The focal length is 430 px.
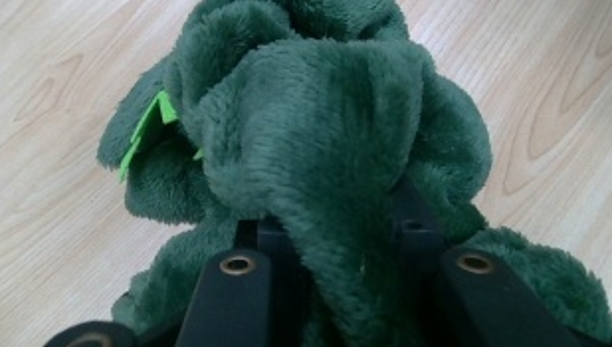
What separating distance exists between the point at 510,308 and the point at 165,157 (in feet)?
0.357

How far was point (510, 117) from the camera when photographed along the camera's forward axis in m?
0.271

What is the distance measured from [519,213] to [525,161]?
0.107ft

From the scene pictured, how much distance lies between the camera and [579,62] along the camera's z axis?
0.926 feet

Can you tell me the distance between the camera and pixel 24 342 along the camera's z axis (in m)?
0.230

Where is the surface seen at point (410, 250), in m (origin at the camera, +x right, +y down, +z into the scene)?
(0.018, 0.014, 0.076)

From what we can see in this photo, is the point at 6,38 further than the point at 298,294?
Yes

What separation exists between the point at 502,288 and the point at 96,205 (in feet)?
0.800

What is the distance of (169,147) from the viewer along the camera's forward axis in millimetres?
139

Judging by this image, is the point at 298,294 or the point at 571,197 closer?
the point at 298,294

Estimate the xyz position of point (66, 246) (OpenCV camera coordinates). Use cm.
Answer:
(-14.1, 4.3, 24.6)

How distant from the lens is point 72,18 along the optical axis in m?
0.294

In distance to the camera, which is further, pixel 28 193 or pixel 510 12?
pixel 510 12

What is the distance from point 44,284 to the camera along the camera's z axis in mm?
240

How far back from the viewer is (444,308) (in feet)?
0.227

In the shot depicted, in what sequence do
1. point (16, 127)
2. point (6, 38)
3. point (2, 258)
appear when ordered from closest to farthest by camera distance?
1. point (2, 258)
2. point (16, 127)
3. point (6, 38)

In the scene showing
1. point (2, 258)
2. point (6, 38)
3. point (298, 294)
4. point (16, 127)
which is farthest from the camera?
point (6, 38)

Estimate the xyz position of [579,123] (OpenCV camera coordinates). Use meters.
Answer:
(0.167, -0.030, 0.269)

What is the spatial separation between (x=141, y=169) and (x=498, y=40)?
250mm

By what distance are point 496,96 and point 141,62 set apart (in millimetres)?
231

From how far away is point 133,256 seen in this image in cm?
24.5

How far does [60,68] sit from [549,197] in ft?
1.050

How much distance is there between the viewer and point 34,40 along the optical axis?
28.9cm
